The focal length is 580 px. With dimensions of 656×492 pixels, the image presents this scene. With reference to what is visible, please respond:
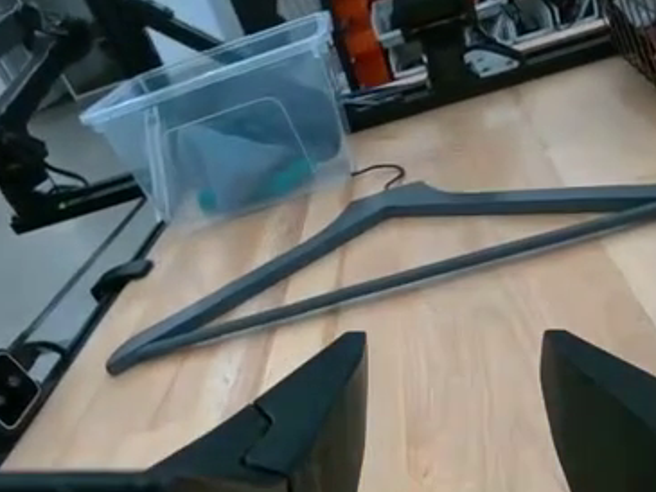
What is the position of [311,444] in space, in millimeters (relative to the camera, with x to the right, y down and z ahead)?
(-2, 23, 66)

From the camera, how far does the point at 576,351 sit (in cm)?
8.7

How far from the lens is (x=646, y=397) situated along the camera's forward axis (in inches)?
2.73

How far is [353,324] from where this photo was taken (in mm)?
372

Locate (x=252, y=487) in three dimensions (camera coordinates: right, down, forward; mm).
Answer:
(-7, 22, 54)

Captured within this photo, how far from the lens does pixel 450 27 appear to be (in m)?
0.69

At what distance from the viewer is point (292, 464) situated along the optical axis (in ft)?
0.20

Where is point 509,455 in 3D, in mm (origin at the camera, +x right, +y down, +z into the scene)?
(78, 90, 241)

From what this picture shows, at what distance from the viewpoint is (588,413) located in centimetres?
7.8

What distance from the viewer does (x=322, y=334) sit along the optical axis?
0.38m

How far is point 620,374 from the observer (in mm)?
77

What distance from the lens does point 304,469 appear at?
0.06 m
